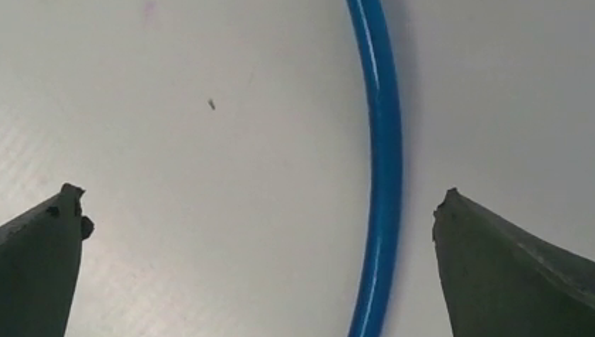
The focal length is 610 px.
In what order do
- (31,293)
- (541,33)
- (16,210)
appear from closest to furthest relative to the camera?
(31,293)
(541,33)
(16,210)

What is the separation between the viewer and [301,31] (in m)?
0.240

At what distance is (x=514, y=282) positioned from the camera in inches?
4.14

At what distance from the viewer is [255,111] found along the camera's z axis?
0.245 m

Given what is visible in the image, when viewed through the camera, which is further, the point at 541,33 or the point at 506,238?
the point at 541,33

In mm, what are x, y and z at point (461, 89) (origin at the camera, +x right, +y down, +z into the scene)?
(63, -31, 239)

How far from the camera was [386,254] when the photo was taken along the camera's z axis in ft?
0.800

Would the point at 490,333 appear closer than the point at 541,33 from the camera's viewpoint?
Yes

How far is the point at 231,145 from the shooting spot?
0.809 feet

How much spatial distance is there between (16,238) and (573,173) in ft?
0.669

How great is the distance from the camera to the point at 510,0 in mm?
234

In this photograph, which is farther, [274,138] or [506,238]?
[274,138]

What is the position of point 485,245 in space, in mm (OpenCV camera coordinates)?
(35, 14, 119)

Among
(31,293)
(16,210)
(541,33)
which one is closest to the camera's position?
(31,293)

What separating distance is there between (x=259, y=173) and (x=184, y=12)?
7.2cm

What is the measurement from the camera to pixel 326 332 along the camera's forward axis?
0.253m

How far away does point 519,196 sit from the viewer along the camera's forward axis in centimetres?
24.1

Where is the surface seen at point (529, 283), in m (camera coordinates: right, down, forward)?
(0.036, 0.018, 0.099)

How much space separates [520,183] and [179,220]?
0.447 feet

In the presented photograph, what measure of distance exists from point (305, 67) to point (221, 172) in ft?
0.177

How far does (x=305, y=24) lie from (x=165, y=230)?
0.333ft

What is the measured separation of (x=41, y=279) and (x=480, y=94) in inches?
6.98

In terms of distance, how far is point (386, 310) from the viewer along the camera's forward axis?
0.250 m
